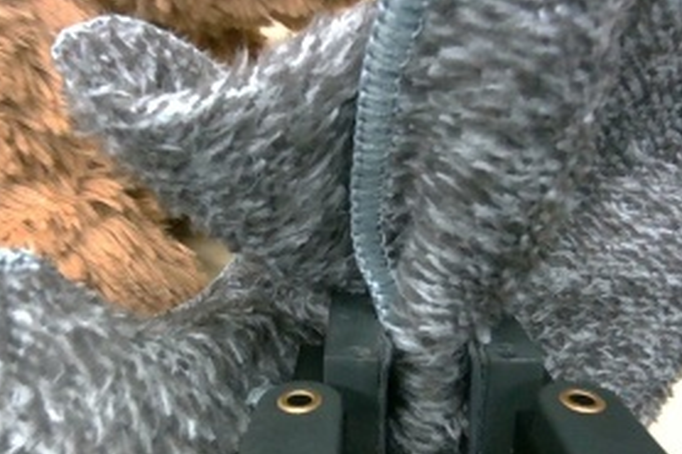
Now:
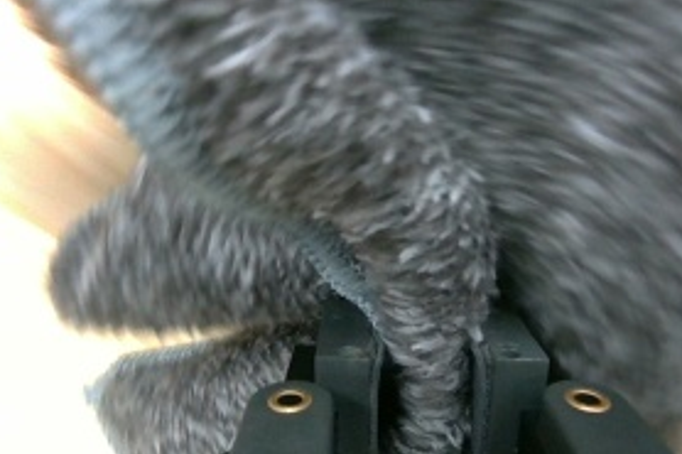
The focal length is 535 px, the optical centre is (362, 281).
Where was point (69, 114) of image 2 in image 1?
out of view
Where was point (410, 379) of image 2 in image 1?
moved
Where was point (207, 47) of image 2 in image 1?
out of view
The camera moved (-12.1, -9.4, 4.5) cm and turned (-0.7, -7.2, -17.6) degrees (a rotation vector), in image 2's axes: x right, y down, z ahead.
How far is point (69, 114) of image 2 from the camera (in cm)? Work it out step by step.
Same point in image 1: out of view, so can't triangulate
Estimated depth ≈ 20.4 cm
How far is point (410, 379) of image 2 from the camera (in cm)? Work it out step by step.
Same point in image 1: it moved, so can't triangulate
Estimated depth ≈ 8.5 cm
